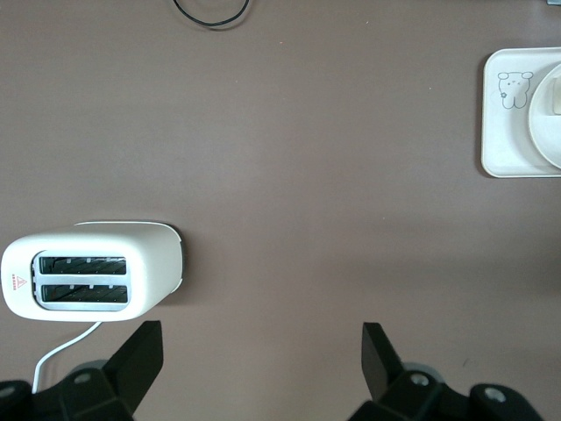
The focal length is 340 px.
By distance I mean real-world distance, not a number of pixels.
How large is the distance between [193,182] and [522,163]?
0.597 meters

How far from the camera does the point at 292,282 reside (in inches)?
25.06

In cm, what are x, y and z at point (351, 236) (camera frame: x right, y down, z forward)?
(12.5, 4.1, 62.6)

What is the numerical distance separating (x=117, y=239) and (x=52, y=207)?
0.260 metres

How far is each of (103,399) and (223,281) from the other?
22.00 inches

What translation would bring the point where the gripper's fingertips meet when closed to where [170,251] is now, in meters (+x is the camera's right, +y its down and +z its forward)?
(-0.182, 0.001, 0.415)

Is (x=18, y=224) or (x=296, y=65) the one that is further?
(x=18, y=224)

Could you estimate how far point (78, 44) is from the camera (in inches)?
24.18

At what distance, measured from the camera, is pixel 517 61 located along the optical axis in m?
0.589

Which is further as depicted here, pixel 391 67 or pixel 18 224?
pixel 18 224

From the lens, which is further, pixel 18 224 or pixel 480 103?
pixel 18 224

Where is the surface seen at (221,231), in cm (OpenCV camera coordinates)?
(-11.5, 3.1, 63.3)

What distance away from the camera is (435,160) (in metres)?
0.610

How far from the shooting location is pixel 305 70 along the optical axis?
605 millimetres

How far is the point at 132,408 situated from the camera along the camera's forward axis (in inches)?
5.16

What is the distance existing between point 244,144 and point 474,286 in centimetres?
50.0

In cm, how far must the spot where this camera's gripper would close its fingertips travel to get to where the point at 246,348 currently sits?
52.6

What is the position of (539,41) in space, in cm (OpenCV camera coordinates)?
(44.7, -30.1, 58.9)

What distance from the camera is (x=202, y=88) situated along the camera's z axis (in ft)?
2.012

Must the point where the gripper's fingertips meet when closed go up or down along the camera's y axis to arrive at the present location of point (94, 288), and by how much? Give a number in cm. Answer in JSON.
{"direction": "down", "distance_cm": 5.5}

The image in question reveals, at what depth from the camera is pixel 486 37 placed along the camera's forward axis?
1.939 ft

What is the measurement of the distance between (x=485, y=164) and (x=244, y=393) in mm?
620

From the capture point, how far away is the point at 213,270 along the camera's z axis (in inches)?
25.19

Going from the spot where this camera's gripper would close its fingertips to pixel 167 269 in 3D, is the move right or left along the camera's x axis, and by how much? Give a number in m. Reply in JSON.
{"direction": "left", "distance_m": 0.180}

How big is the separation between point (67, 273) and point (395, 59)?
0.647 meters
